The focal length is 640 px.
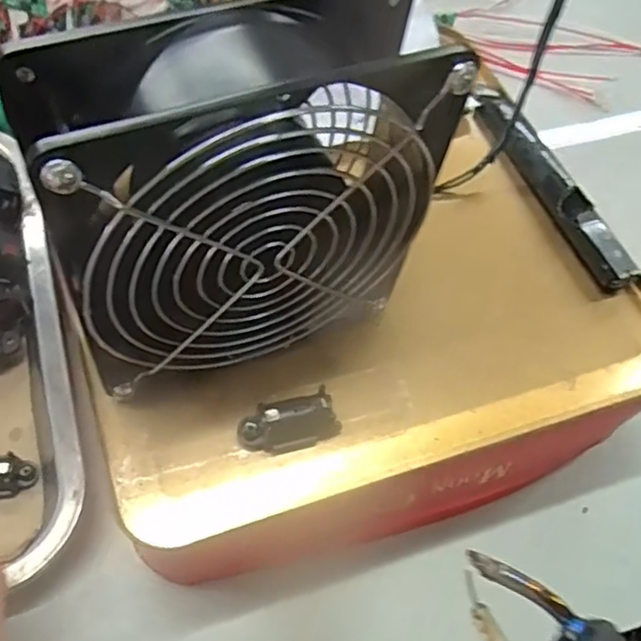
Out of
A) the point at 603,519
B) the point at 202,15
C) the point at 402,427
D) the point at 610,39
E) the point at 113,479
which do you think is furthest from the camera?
the point at 610,39

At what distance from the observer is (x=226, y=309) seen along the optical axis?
21.0 centimetres

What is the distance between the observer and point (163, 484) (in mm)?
220

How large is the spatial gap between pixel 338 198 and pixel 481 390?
4.34 inches

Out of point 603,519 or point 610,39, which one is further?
point 610,39

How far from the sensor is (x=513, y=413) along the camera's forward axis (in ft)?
0.828

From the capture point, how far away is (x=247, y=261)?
0.642ft

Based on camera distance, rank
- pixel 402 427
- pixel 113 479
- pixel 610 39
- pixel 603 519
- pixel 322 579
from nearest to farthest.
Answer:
pixel 113 479 < pixel 402 427 < pixel 322 579 < pixel 603 519 < pixel 610 39

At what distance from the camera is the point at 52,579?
24.3cm

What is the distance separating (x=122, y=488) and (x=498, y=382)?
152 millimetres

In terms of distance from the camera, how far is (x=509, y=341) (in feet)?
0.898

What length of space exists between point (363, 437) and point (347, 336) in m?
0.046

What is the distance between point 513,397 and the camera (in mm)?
258

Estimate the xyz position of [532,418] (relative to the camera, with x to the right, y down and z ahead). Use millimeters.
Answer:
(83, 39, 253)

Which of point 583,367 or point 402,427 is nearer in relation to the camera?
point 402,427

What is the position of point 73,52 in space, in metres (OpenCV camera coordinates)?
(-0.062, -0.067, 0.159)

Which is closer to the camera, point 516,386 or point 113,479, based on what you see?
point 113,479

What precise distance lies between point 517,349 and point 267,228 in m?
0.134

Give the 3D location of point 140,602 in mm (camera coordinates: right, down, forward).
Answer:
(-76, 119, 255)

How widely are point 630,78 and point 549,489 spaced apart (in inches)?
12.70

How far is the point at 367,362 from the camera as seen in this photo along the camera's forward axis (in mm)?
258

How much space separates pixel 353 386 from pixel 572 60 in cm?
35.8

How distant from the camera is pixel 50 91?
0.161 meters
